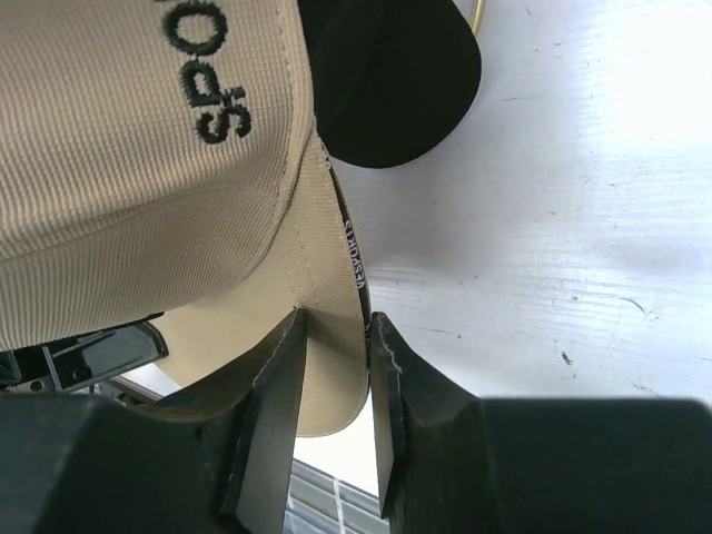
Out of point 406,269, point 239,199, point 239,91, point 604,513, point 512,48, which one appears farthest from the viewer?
point 406,269

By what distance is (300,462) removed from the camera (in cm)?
41.1

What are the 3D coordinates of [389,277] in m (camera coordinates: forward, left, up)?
(0.291, -0.022, -0.003)

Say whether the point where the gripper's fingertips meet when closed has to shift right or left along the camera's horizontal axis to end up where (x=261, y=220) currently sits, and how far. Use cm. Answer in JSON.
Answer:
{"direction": "left", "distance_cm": 2.5}

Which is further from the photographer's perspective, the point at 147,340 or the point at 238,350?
the point at 147,340

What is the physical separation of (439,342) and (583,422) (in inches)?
9.95

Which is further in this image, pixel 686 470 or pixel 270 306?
pixel 270 306

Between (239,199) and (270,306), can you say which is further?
(270,306)

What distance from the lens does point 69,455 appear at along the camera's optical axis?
32mm

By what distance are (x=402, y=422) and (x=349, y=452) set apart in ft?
1.086

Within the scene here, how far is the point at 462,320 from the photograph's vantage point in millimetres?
266

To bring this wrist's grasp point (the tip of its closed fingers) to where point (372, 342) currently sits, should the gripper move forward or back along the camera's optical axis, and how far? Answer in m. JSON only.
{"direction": "back", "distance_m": 0.029}

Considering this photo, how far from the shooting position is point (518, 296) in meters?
0.241

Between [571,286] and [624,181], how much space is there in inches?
2.22

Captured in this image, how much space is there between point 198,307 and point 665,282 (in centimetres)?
21.1

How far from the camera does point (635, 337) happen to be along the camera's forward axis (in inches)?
8.30

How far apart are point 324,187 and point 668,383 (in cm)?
19.3

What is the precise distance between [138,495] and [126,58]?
9.3 centimetres

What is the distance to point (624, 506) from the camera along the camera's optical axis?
2.9cm

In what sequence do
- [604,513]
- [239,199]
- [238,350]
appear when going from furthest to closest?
1. [238,350]
2. [239,199]
3. [604,513]

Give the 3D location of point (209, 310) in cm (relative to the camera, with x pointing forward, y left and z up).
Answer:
(18.7, 6.3, -1.6)

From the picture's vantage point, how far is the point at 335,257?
0.464 feet

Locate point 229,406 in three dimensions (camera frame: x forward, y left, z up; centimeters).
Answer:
(6.8, 2.0, -2.1)

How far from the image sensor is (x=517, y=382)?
0.835 feet

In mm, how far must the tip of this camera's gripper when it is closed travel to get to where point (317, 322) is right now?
10

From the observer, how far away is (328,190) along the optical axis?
13.3 centimetres

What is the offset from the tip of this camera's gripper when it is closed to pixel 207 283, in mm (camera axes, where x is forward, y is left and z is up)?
(7, 47, 13)
